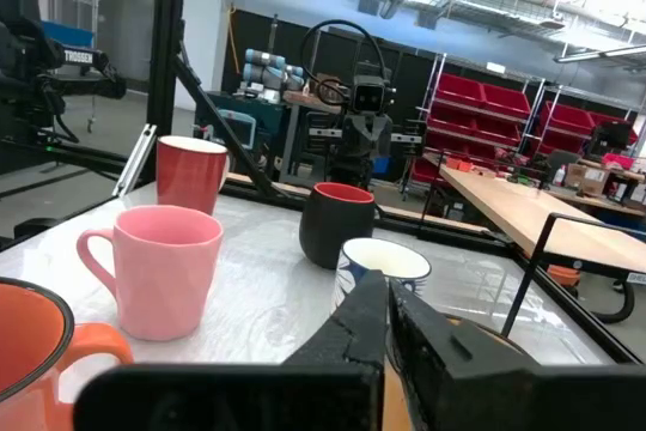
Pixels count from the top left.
If the orange mug seen at (23, 340) and the pink mug seen at (166, 313) were towed in a line straight toward the camera, would the orange mug seen at (23, 340) be in front? Answer: yes
If I put my fingers on the left side of the pink mug seen at (166, 313), from the camera's view, are they between the pink mug seen at (166, 313) and the orange mug seen at (23, 340)? Answer: yes
If you edit the photo so the orange mug seen at (23, 340) and the pink mug seen at (166, 313) trade places, would the orange mug seen at (23, 340) then be on the left or right of the pink mug seen at (166, 313)? Answer: right
Comparing closeness to the camera, which of these claims is accurate: the orange mug seen at (23, 340) is nearer or the pink mug seen at (166, 313) is nearer? Answer: the orange mug is nearer
